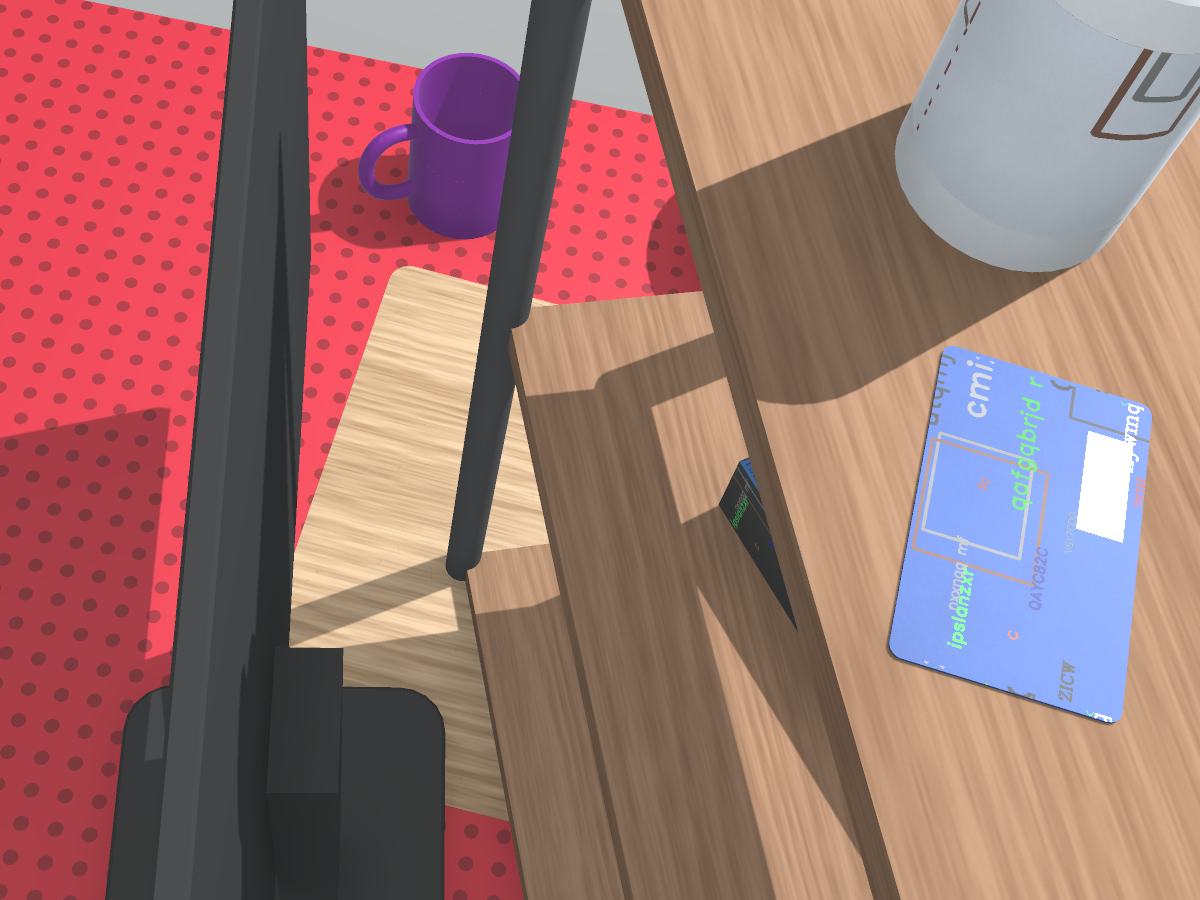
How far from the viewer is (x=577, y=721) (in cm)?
86.8

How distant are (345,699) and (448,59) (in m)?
0.40

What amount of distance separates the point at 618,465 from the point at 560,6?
0.685 ft

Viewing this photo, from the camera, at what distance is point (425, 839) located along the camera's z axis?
2.724ft

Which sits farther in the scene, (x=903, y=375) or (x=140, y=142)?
(x=140, y=142)

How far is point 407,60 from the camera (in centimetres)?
139.5

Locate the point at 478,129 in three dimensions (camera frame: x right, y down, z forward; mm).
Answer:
(-79, -210, 1035)

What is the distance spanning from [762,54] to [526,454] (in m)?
0.55

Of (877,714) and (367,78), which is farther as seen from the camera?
(367,78)

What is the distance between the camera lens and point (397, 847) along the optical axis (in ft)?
2.71

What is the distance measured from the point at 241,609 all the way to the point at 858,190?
19.9cm

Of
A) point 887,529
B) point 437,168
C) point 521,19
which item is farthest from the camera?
point 521,19

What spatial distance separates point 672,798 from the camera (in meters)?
0.59

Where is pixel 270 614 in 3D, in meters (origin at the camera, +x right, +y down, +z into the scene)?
(-0.120, 0.060, 0.575)

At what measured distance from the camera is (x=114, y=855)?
0.80m

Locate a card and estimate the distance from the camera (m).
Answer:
[1025,536], 0.368 m

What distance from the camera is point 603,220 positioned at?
41.41 inches

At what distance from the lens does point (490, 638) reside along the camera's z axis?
88.3 centimetres
